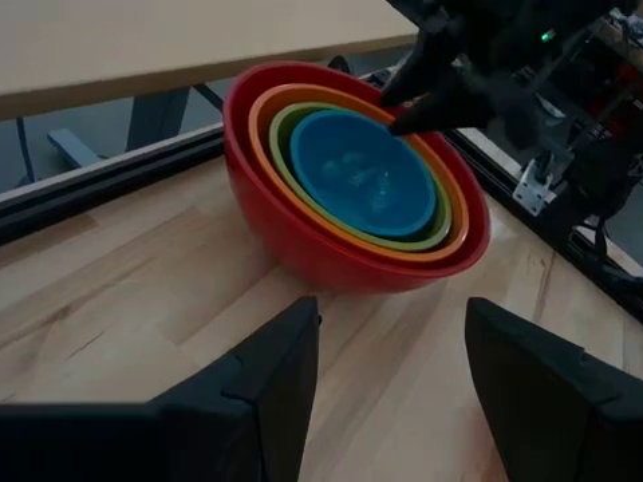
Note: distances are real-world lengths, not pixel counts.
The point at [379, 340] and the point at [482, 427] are 12.3 centimeters apart.
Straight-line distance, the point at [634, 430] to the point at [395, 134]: 33.9 centimeters.
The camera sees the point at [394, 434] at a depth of 34.0 centimeters.
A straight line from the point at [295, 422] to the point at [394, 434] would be 29.4 centimeters long.
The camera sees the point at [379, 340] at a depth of 39.5 centimeters.
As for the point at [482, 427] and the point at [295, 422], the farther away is the point at [482, 427].
